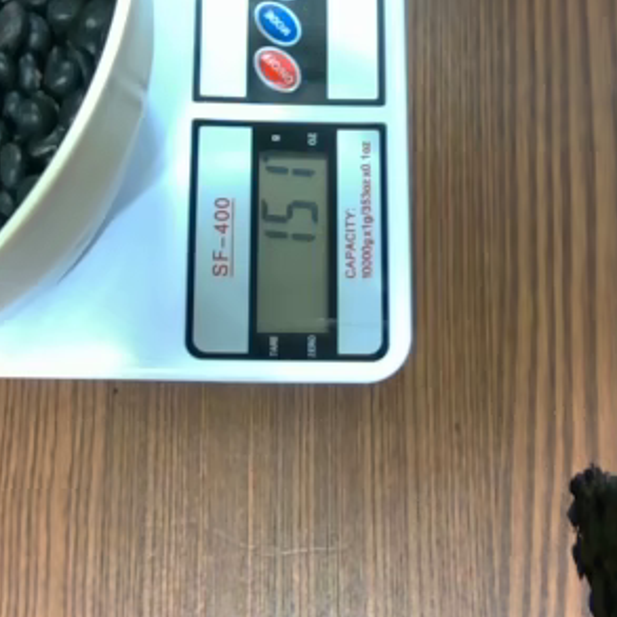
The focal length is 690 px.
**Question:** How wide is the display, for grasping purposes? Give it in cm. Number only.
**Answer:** 1.9

